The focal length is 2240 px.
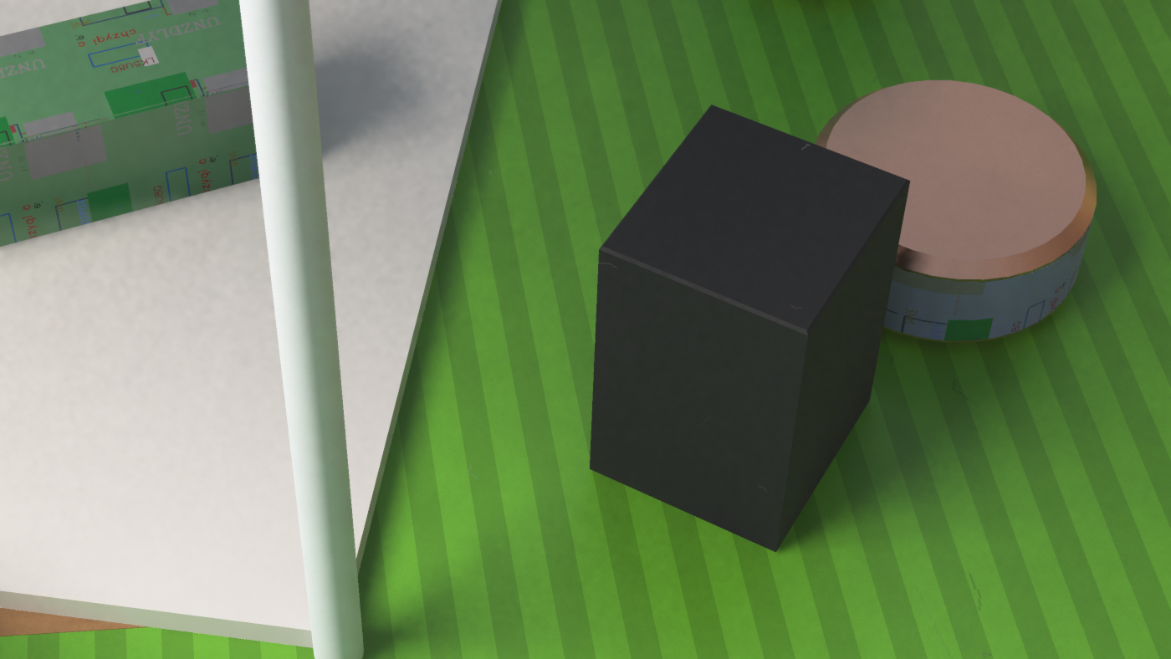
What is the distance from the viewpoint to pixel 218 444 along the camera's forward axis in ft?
2.027

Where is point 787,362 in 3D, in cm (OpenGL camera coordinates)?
(5.0, -0.8, -55.2)

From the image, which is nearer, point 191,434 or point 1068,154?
point 191,434

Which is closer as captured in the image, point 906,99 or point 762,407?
point 762,407

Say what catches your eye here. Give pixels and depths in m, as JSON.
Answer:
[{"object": "box", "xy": [742, 323], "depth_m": 0.551}]

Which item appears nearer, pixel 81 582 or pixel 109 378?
pixel 81 582

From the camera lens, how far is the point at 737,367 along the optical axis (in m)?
0.563

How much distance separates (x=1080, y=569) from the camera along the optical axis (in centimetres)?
60.7

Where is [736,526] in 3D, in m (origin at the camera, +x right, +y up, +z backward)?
(0.041, -0.054, -0.608)

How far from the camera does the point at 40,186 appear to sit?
656mm

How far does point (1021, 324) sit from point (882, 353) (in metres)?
0.042

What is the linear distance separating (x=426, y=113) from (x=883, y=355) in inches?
6.57

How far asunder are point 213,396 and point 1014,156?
24.5 cm

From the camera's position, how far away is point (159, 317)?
0.649 metres

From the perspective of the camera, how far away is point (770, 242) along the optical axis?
0.562 m

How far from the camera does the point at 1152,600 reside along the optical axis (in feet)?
1.970

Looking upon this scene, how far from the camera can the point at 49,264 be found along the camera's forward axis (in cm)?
66.2

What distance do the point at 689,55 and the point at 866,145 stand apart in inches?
3.92
